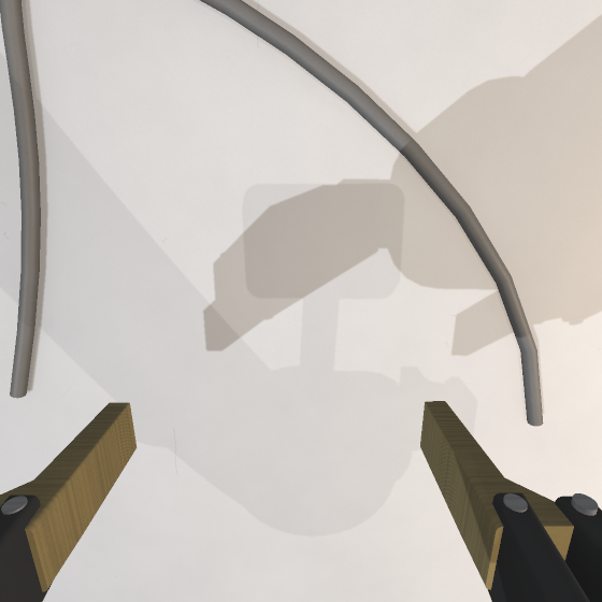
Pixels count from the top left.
[request] camera to the spot at pixel 287,574 distance pls
I need it in cm.
[reply] 20.3 centimetres.
[request] camera to the spot at pixel 378,42 distance pls
I need it in cm.
[reply] 13.2 centimetres.
[request] camera to the spot at pixel 575,26 distance pls
I need it in cm.
[reply] 12.9 centimetres.
[request] camera to the spot at pixel 70,415 distance pls
I need it in cm.
[reply] 17.8 centimetres.
[request] camera to the spot at pixel 206,397 distance pls
I need it in cm.
[reply] 17.3 centimetres.
[request] camera to the spot at pixel 191,445 distance pls
I need it in cm.
[reply] 18.1 centimetres.
